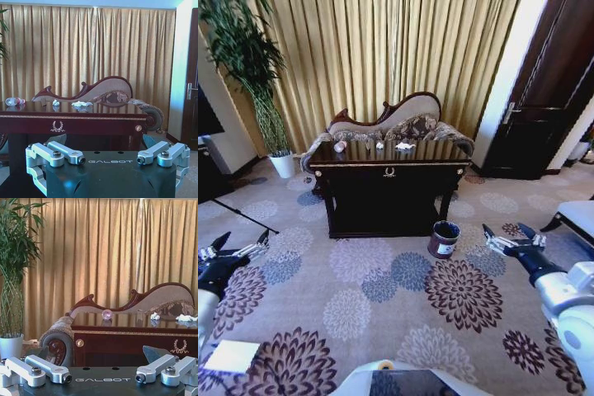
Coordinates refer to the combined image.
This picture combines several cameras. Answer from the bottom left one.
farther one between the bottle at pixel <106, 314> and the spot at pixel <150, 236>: The spot at pixel <150, 236>
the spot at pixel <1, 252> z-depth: 2.33m
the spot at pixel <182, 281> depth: 3.29m
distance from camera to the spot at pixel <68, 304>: 3.22m
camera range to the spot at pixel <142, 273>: 3.23m
